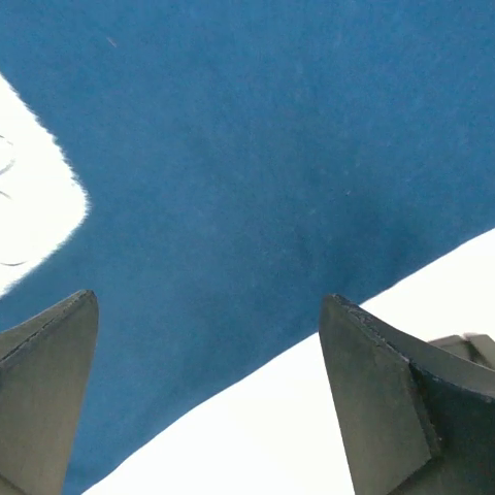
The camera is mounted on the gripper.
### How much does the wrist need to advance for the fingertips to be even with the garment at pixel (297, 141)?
10.1 cm.

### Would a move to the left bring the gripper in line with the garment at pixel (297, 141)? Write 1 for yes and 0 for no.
0

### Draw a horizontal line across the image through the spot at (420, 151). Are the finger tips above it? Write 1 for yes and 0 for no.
0.

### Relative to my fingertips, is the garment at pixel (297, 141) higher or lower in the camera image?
Higher.

